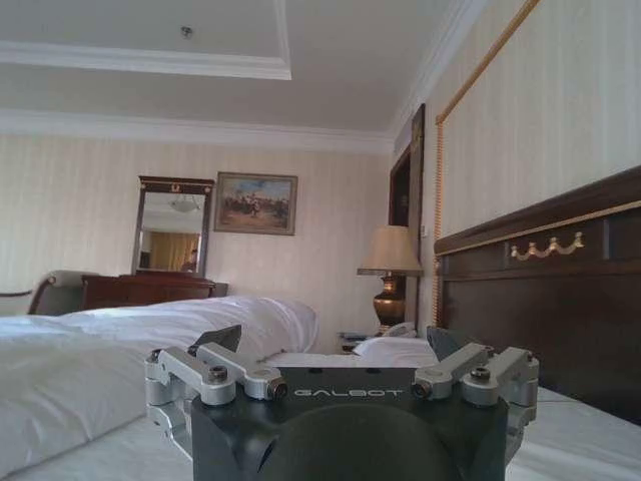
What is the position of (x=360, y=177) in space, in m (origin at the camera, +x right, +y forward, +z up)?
(0.431, 3.837, 0.635)

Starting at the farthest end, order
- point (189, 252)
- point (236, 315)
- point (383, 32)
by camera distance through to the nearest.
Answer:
1. point (189, 252)
2. point (383, 32)
3. point (236, 315)

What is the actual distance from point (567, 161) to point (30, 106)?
440.8cm

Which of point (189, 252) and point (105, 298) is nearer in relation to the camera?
point (105, 298)

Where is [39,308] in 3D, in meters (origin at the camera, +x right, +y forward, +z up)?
(-2.145, 3.020, -0.507)

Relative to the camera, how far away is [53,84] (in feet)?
10.62

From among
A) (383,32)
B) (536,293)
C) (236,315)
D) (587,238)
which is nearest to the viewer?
(587,238)

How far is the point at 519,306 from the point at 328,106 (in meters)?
2.59

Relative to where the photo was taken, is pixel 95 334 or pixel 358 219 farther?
pixel 358 219

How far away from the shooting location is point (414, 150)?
282.1cm

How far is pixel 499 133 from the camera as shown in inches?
61.22

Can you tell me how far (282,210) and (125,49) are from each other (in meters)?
1.81

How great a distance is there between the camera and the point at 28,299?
3581mm

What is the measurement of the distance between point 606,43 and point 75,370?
1.43m

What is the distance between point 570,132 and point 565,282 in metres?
0.43

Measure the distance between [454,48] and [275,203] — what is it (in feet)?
6.93

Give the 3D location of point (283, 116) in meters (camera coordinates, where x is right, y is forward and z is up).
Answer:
(-0.295, 3.627, 1.167)

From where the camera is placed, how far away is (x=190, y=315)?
1.26 m

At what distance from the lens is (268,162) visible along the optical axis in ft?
12.63

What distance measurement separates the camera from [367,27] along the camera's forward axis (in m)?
2.35

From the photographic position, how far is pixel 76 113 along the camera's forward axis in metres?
3.77

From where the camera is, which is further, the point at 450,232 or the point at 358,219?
the point at 358,219

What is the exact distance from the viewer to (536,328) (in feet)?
3.79
